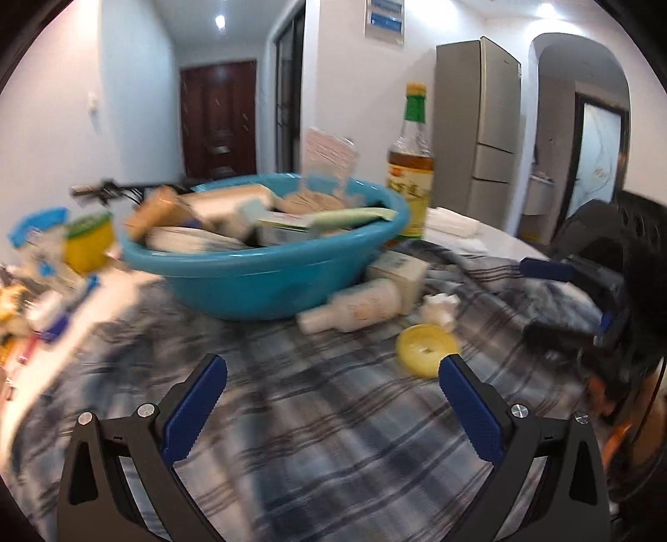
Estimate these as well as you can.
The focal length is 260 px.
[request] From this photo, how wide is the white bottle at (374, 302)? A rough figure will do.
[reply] 4 centimeters
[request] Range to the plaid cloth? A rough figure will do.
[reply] 15 centimeters
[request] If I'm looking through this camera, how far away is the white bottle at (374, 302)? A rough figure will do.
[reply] 23 centimeters
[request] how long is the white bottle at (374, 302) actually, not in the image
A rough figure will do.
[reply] 10 centimeters
